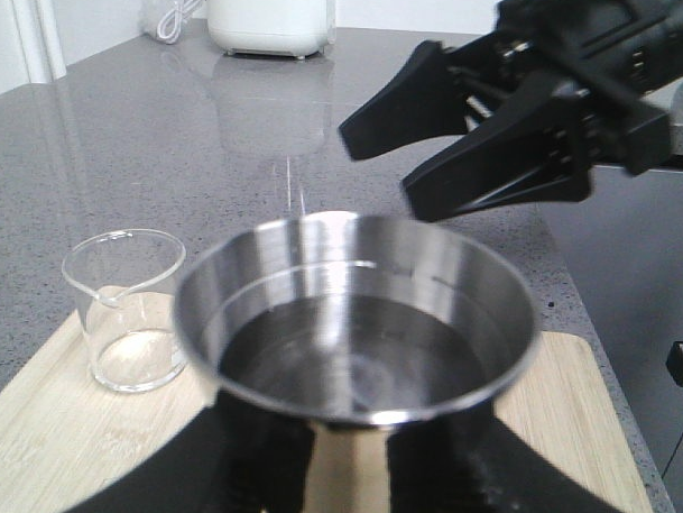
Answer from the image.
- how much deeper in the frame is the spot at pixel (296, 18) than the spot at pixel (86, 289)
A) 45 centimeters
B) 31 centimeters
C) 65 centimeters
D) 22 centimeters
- C) 65 centimeters
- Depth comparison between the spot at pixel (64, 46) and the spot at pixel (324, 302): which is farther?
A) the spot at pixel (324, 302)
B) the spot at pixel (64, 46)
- B) the spot at pixel (64, 46)
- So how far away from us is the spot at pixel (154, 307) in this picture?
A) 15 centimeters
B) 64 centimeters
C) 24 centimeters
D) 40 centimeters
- C) 24 centimeters
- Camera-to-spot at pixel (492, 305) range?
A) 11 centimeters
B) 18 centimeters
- A) 11 centimeters
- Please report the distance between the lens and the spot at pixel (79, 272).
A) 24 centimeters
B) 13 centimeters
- A) 24 centimeters
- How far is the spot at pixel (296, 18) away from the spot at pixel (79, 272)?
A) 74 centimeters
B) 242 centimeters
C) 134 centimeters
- A) 74 centimeters
